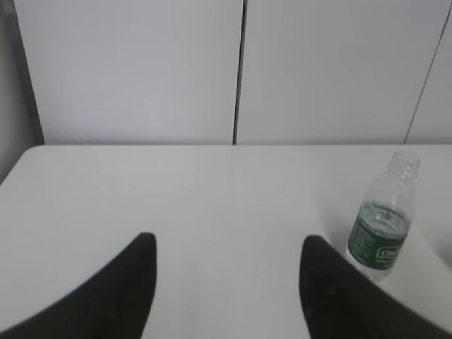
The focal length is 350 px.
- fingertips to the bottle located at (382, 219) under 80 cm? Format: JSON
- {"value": true}
